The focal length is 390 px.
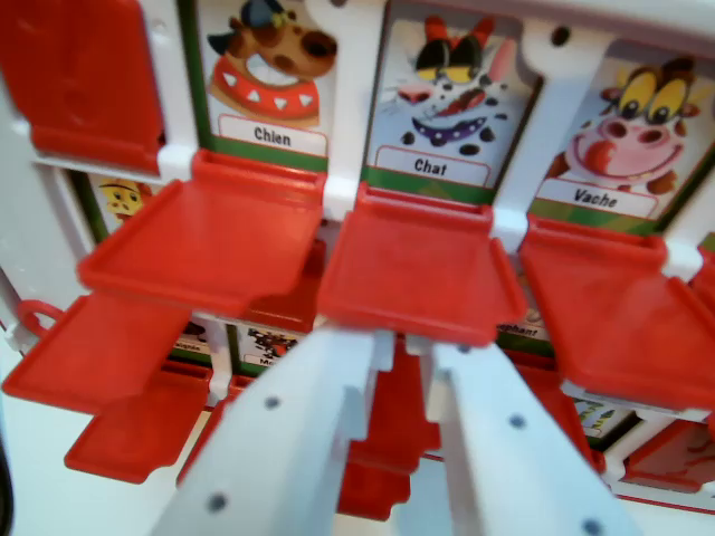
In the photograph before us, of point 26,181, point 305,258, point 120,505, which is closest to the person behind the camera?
point 305,258

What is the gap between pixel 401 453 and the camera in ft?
0.278

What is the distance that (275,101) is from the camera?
70mm

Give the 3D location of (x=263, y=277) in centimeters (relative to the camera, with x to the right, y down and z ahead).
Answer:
(-1.4, 0.3, 5.4)

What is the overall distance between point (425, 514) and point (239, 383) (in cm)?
8.0

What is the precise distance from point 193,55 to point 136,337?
0.063 meters

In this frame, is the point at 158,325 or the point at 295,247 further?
the point at 158,325

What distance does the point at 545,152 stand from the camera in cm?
6.3

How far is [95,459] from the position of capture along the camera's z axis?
0.334 ft

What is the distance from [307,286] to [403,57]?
51 mm

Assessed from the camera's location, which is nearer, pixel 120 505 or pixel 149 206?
pixel 149 206

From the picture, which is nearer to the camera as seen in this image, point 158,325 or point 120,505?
point 158,325

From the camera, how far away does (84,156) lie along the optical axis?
75mm

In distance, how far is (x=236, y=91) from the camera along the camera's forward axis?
70mm

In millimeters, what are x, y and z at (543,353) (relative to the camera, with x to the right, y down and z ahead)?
(47, 25, 101)

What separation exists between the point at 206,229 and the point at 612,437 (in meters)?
0.134

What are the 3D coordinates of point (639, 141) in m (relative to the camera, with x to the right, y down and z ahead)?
(0.046, -0.019, 0.064)

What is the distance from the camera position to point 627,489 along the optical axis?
0.125 m

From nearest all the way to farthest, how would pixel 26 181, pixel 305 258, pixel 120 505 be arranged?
1. pixel 305 258
2. pixel 26 181
3. pixel 120 505

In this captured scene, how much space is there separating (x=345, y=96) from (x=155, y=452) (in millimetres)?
105

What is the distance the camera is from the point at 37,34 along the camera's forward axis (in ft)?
0.201

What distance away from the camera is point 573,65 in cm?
5.5

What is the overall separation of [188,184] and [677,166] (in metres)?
0.085
